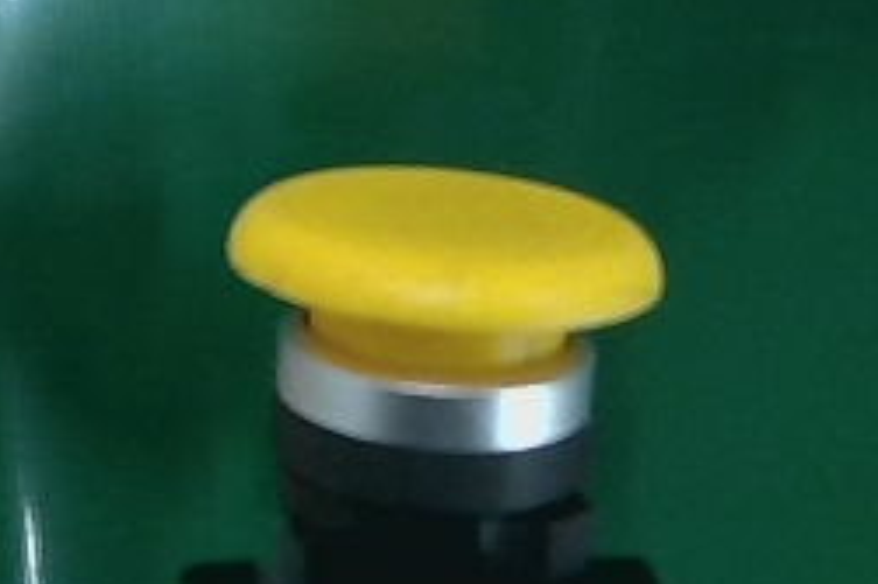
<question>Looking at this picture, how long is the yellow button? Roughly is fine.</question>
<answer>0.04 meters.</answer>
